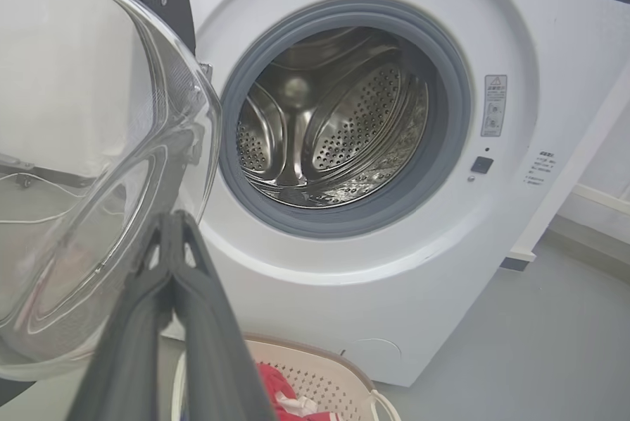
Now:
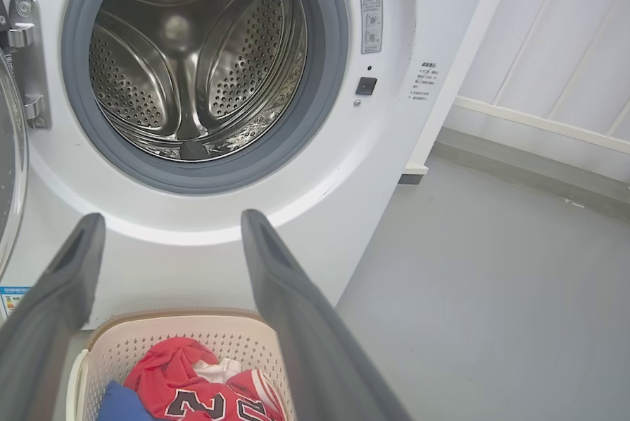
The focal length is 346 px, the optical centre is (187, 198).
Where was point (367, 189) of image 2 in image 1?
[470, 261]
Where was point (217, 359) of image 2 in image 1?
[296, 395]
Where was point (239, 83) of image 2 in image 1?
[345, 142]
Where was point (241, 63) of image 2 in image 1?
[350, 124]
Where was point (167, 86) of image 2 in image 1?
[277, 136]
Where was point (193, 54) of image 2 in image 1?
[307, 112]
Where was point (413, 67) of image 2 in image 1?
[531, 154]
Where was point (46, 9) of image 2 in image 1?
[217, 73]
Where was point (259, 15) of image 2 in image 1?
[375, 84]
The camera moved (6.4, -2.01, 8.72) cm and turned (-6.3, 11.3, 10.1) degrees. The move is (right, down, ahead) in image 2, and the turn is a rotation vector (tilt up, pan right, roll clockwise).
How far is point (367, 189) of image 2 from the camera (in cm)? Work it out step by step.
In image 1: (470, 261)
Lens distortion: too large to triangulate
Depth by eye ≈ 51.1 cm
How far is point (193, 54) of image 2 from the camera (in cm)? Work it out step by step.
In image 1: (307, 112)
Lens distortion: small
Corrected for the turn = (307, 112) rotated by (6.3, -11.3, -10.1) degrees = (218, 61)
Shift in x = 218 − 193 = 25 px
Pixels from centre = 218 − 187 = 31 px
Depth = (focal length × move right − pixels from centre × move ahead) ÷ shift = (346 × 6.4 − 31 × 8.72) ÷ 25 = (2214.4 − 270.32) ÷ 25 = 1944.08 ÷ 25 = 77.8 cm
